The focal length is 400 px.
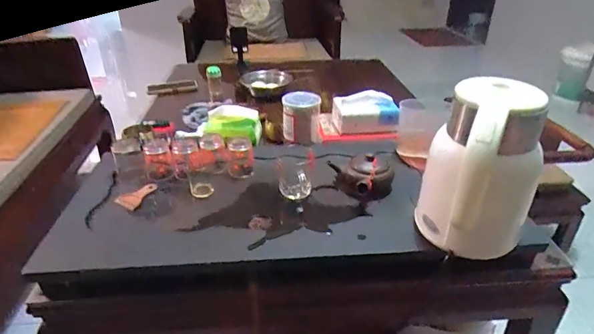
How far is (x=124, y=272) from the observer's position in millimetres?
578

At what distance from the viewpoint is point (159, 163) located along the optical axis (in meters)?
0.754

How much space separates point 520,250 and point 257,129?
1.975 feet

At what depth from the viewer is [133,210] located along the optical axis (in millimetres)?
696

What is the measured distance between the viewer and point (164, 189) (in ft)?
2.452

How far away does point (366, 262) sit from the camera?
612mm

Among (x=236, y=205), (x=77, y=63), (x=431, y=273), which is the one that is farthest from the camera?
(x=77, y=63)

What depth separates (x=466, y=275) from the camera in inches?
25.16

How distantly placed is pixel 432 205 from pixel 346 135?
0.345 meters

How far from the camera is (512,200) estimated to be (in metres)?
0.556

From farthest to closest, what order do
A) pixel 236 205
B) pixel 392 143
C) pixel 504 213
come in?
pixel 392 143 > pixel 236 205 > pixel 504 213

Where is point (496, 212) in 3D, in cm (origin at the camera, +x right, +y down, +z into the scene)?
(27.6, 6.3, 55.8)

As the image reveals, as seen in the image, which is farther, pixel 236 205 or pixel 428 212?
pixel 236 205

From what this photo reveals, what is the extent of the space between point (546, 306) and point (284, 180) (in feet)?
1.637

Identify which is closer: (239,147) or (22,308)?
(22,308)

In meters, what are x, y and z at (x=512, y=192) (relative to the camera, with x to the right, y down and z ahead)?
(0.294, 0.034, 0.549)

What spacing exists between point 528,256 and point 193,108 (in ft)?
2.720

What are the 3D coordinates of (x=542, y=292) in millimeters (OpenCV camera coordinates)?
(410, 209, 674)

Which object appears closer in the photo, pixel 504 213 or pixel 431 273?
pixel 504 213

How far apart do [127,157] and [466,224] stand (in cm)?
59.1

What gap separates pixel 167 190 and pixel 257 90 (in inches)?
21.38

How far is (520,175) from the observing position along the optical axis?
0.539 metres

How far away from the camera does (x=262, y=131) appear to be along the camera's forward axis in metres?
1.015
